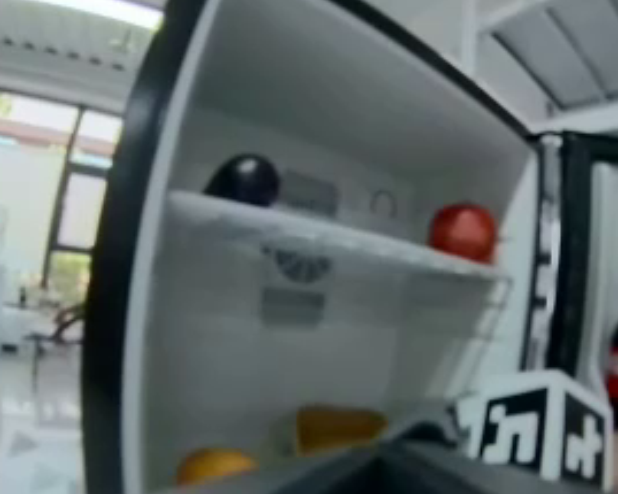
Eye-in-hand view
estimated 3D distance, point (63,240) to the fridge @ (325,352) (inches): 144.3
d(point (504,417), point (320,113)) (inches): 13.2
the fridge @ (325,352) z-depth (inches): 17.7
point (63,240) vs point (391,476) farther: point (63,240)
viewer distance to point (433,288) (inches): 17.9
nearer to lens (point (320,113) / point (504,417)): point (504,417)
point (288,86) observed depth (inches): 12.9
